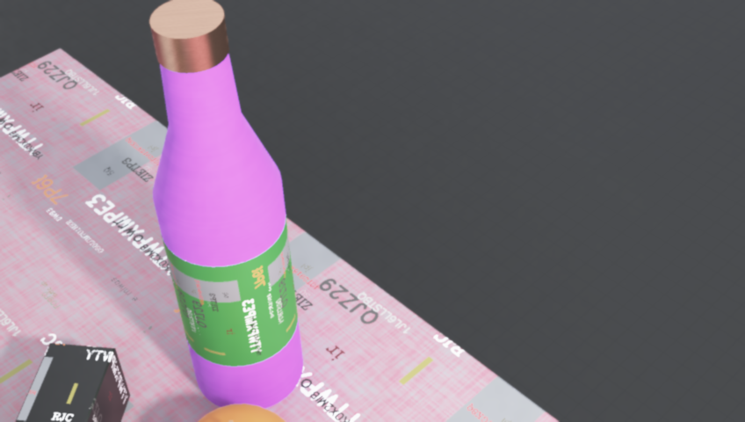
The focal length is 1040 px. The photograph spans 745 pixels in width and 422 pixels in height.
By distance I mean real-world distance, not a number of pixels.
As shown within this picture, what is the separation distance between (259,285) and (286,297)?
0.094 ft

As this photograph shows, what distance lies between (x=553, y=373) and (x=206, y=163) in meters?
1.17

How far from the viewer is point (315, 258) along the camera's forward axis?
0.64 meters

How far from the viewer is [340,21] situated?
222.0cm

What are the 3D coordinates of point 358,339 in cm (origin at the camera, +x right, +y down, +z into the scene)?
(-0.8, 7.3, 59.6)

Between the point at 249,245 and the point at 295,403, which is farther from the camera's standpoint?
the point at 295,403

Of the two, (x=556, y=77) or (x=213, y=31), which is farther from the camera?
(x=556, y=77)

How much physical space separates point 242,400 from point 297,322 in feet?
0.17

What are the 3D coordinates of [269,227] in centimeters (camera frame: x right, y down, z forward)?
(-4.8, 0.8, 48.3)

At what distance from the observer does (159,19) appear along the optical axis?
42.2 centimetres

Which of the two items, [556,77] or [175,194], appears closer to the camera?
[175,194]

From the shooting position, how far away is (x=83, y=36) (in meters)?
2.21

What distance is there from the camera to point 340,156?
1.91m

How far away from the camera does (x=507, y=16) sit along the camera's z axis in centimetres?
221.7

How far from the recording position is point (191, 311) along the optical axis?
51.4 cm

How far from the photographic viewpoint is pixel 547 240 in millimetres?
1741

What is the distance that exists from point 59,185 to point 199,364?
214mm
